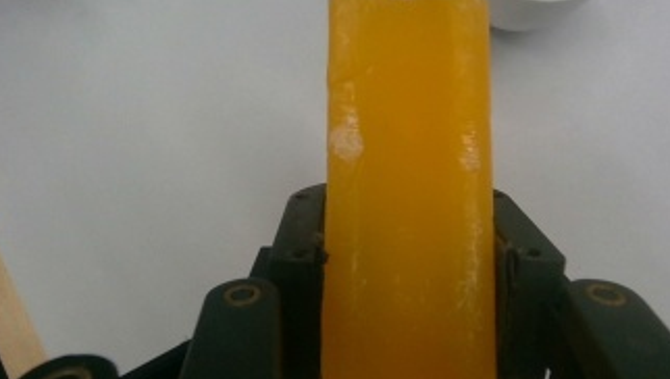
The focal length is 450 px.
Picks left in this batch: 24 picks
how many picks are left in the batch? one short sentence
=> There are 24 picks left in the batch.
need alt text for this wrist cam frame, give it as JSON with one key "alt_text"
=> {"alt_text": "Yellow-orange bar held between the dark jaws of a gripper above a pale surface"}
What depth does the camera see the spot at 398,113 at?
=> Estimated at 8.1 centimetres.
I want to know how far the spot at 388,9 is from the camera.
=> Roughly 8.3 centimetres from the viewpoint.
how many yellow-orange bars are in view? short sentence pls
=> There is one yellow-orange bar in view.
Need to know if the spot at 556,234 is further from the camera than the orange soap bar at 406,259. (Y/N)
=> Y
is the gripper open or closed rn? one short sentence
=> It's closed on the yellow-orange bar.
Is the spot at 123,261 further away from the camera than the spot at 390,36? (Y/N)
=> Y
